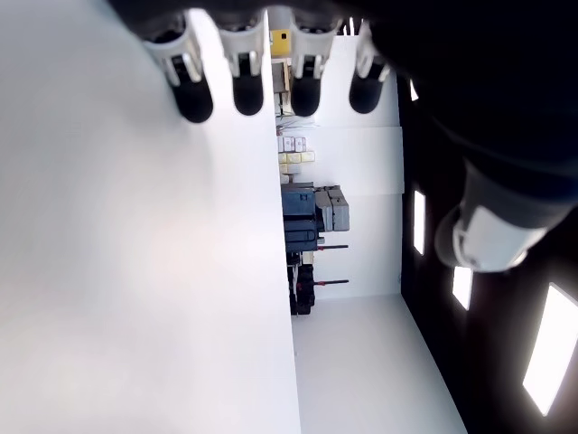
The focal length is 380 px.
Let me know the depth of point (426, 267). Reply in plain English.

Point (426, 267) sits about 295 centimeters away.

camera to point (508, 335) distance pls
Reply in plain English.

196 centimeters or so.

camera to point (235, 201) distance pls
Reply in plain English.

Point (235, 201) sits about 21 centimeters away.

What's the z-distance of point (540, 299) from the camera? Reply in plain English.

Close to 173 centimeters.

From where this photo was taken, how far away is point (254, 229)? Reply in plain English.

Somewhere near 27 centimeters.

